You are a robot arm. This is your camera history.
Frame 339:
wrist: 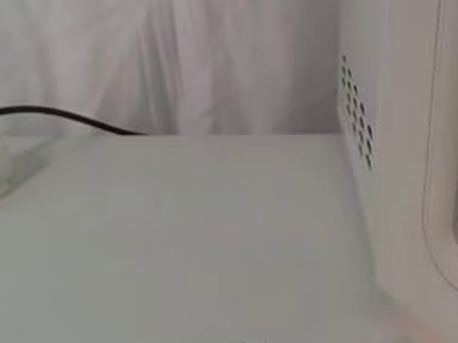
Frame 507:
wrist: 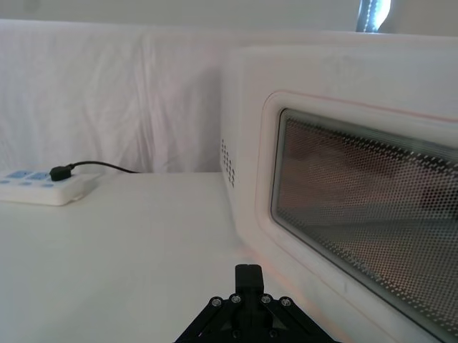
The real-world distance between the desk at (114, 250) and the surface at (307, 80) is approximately 313mm.
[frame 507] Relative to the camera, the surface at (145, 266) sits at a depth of 345mm.
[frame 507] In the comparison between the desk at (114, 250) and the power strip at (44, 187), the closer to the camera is the desk.
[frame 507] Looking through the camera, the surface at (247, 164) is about 339mm away.
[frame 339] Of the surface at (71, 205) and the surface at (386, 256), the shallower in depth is the surface at (386, 256).
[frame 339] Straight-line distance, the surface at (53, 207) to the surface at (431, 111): 311mm.
